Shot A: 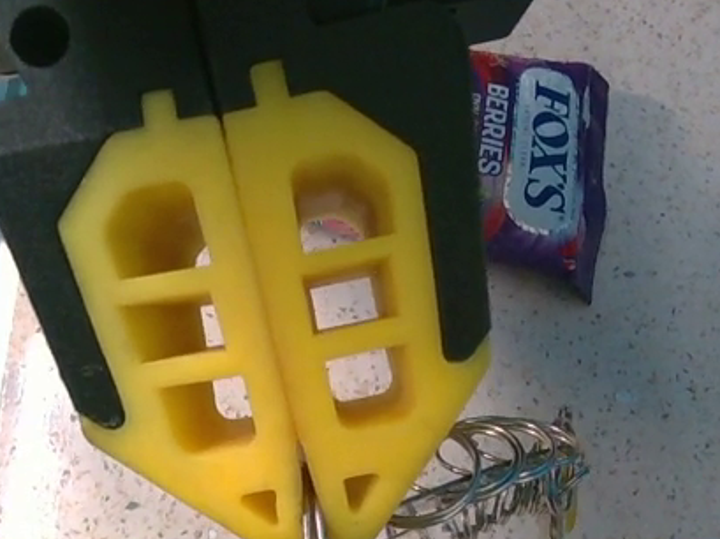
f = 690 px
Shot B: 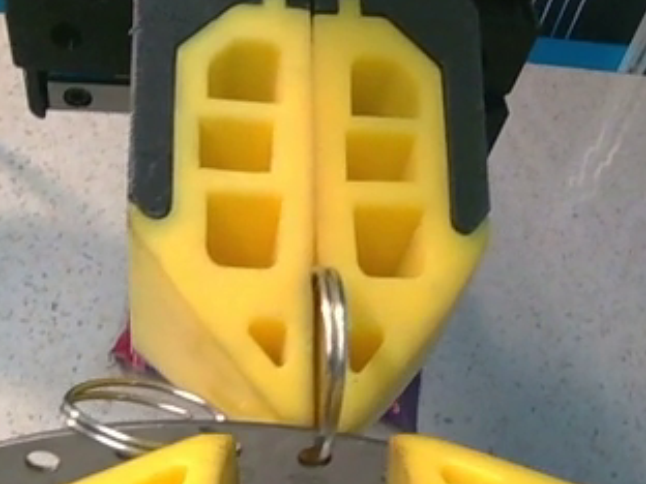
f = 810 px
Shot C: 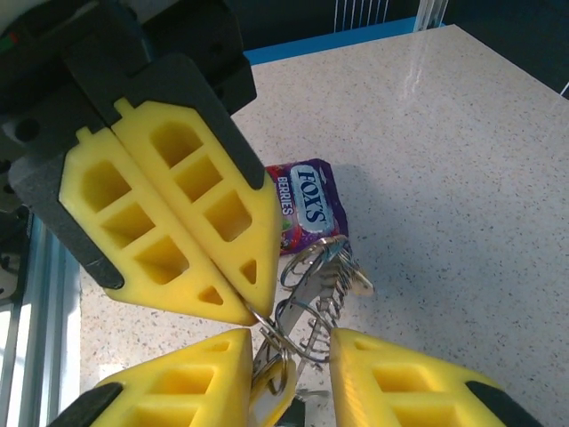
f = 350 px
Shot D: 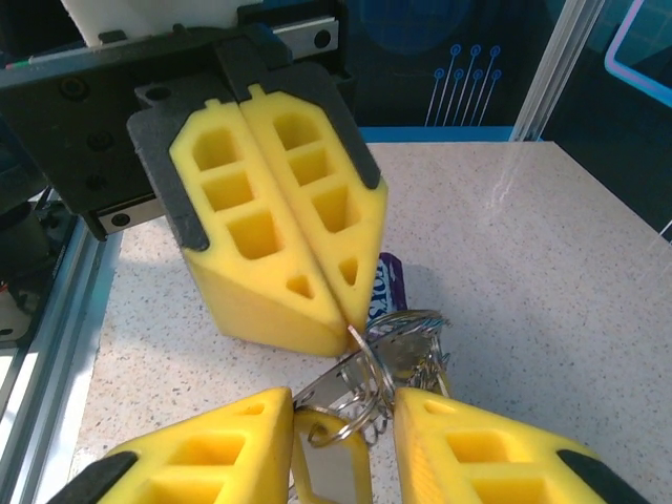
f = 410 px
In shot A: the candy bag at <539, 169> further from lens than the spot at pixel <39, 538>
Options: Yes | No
Yes
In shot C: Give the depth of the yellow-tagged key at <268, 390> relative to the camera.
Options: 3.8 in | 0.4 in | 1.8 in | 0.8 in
3.8 in
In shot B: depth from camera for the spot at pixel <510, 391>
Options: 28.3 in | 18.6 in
18.6 in
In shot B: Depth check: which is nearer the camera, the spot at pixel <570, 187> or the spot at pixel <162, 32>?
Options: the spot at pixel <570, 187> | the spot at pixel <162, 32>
the spot at pixel <162, 32>
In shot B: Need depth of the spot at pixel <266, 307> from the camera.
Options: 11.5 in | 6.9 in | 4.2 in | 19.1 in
4.2 in
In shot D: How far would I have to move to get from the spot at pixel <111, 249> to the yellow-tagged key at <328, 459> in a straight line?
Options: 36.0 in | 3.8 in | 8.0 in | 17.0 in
17.0 in
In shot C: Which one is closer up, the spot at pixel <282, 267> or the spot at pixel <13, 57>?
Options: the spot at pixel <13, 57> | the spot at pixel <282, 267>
the spot at pixel <13, 57>
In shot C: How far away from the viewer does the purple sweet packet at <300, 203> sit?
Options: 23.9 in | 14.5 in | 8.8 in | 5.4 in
14.5 in
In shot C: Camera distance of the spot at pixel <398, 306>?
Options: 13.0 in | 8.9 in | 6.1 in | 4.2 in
13.0 in
